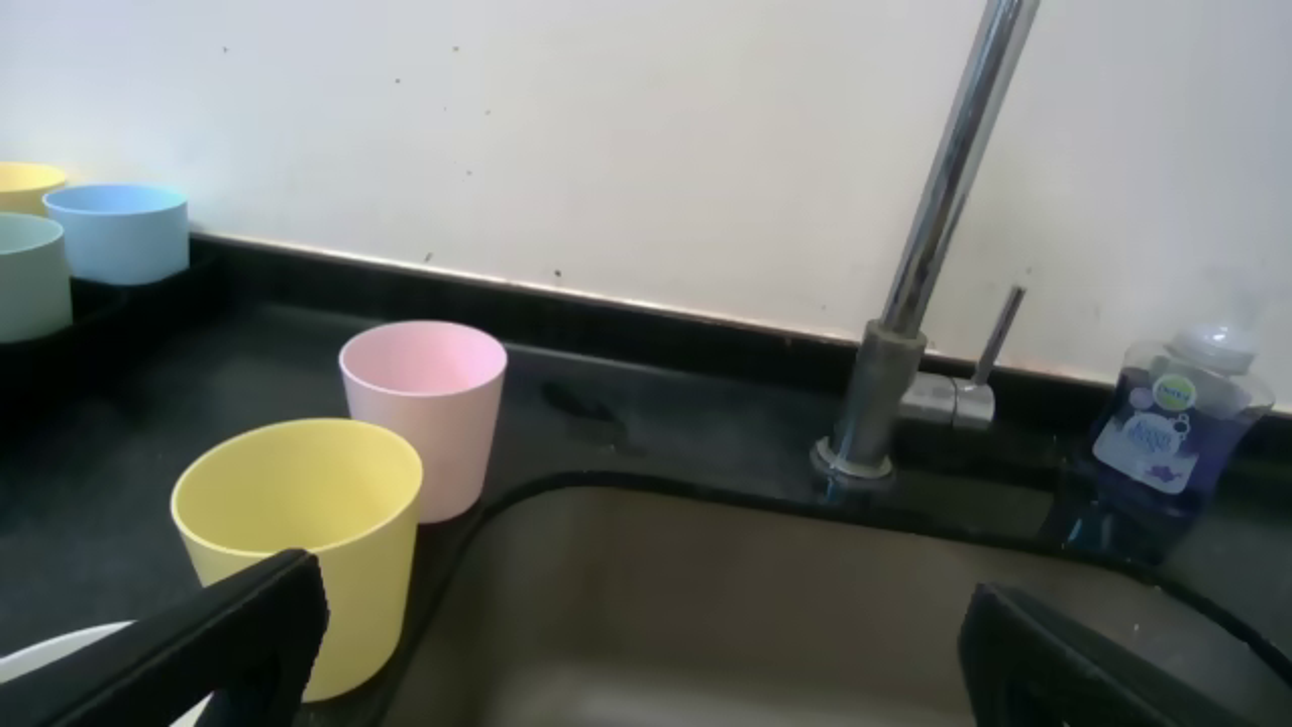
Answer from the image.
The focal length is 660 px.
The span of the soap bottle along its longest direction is 0.13 m.
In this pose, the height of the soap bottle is 0.11 m.
